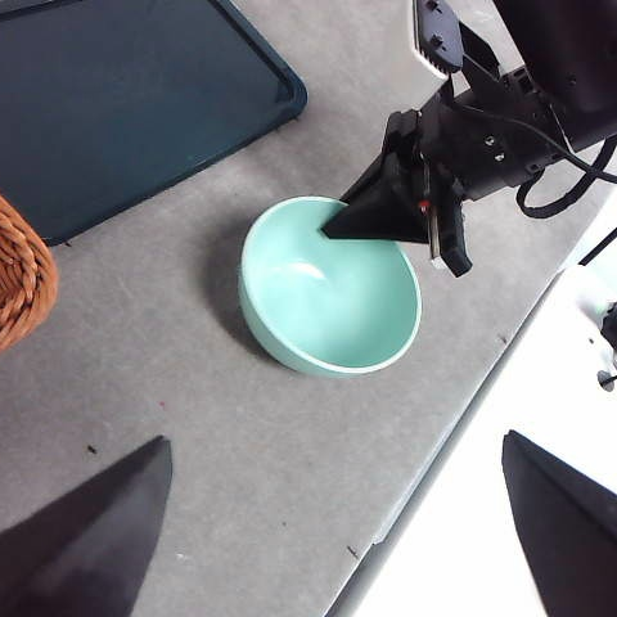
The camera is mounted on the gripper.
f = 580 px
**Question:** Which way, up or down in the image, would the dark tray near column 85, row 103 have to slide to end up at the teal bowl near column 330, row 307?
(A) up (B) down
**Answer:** (B) down

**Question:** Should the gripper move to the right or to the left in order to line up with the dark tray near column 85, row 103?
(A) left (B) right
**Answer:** (A) left

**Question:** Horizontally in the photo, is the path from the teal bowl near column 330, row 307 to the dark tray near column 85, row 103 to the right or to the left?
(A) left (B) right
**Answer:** (A) left

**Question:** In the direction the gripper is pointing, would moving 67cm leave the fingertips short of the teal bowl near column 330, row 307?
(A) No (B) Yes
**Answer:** (A) No

